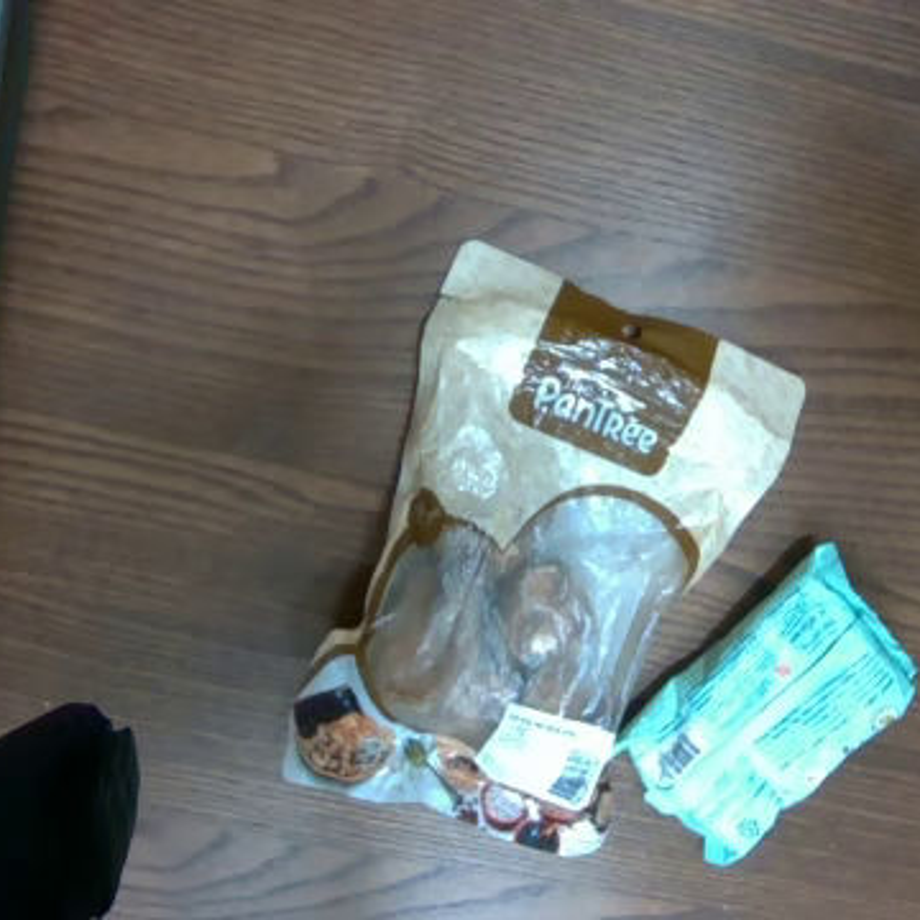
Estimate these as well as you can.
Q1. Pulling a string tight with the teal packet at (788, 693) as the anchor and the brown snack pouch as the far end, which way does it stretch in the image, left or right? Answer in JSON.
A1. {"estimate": "left"}

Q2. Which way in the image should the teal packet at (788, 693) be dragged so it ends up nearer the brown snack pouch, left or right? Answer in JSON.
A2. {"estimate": "left"}

